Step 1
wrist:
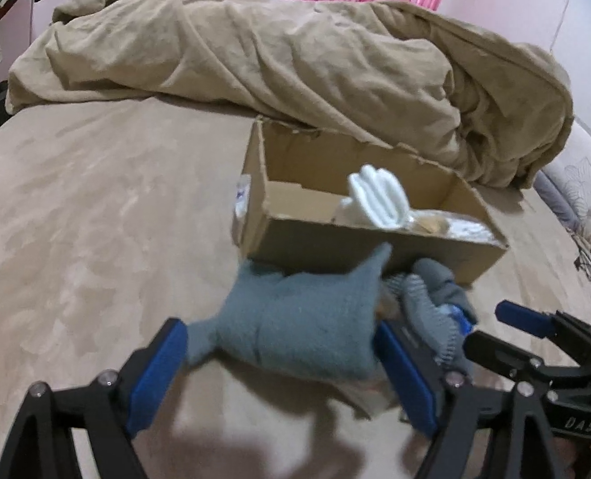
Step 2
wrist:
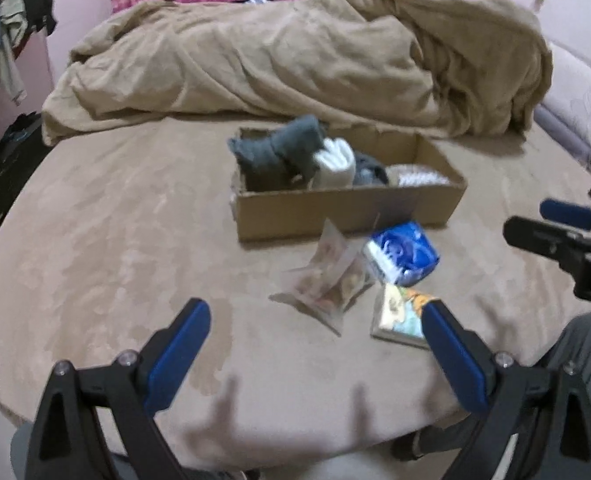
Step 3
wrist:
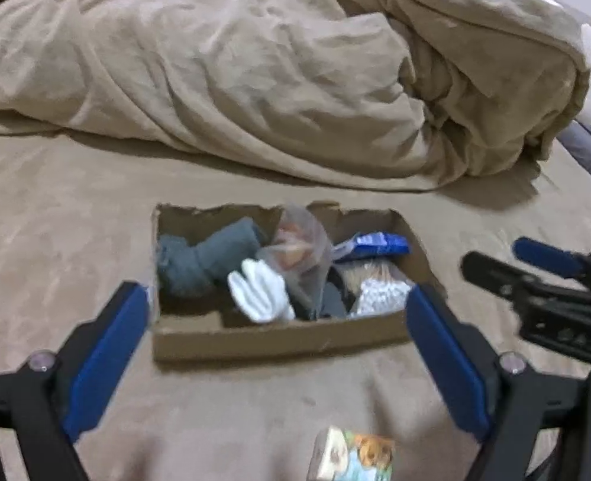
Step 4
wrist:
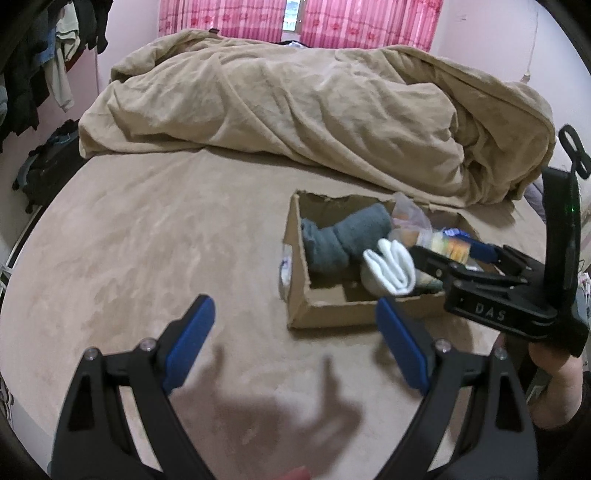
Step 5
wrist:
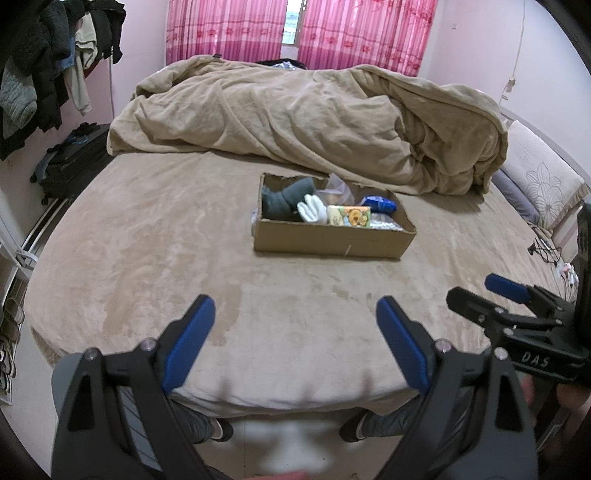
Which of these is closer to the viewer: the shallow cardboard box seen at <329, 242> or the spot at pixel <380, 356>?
The spot at pixel <380, 356> is the nearer one.
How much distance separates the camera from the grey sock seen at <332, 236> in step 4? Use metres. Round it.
The grey sock seen at <332, 236> in step 4 sits about 0.20 m away.
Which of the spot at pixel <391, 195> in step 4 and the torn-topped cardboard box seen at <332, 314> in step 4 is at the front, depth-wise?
The torn-topped cardboard box seen at <332, 314> in step 4 is closer to the camera.
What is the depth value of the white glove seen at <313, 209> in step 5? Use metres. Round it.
0.31 m.
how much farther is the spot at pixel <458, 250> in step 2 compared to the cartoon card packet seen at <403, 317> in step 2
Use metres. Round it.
By about 0.07 m.
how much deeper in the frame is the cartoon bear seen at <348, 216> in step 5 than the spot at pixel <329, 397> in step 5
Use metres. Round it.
I'd say 0.09 m.
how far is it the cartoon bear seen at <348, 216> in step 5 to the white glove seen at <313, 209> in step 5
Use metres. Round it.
0.05 m or so.
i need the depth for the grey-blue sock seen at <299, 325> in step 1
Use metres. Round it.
0.11 m, roughly.
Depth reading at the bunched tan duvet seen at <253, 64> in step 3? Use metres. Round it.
Close to 0.40 m.
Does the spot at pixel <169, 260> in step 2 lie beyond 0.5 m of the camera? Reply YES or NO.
NO
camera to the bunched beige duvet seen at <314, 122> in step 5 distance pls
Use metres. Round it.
Roughly 0.47 m from the viewpoint.
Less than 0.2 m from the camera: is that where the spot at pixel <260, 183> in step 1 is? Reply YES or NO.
YES
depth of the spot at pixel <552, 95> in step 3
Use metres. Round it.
Depth: 0.41 m.
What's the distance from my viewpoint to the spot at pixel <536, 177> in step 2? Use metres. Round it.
The depth is 0.45 m.
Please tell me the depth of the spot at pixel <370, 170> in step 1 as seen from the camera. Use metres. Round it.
The camera is 0.18 m from the spot at pixel <370, 170> in step 1.
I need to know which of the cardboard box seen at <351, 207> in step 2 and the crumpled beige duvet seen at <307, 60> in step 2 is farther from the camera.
the crumpled beige duvet
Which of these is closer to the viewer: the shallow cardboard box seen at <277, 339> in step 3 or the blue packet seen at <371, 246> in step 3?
The closer one is the shallow cardboard box.
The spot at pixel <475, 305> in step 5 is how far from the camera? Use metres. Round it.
Roughly 0.11 m from the viewpoint.
